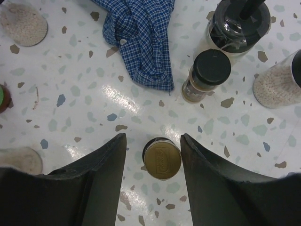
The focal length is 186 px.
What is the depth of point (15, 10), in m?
0.264
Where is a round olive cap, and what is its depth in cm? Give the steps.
Pixel: (162, 160)
Edge pixels: (145, 167), (180, 153)
Size in pixels = √((180 - 145)² + (167 - 153)²) = 38 px
Real size ≈ 2.7 cm
Depth = focal length · real size / size in pixels = 186 · 2.7 / 38 = 13.2 cm
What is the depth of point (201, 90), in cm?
22.6
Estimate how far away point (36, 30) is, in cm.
29.2
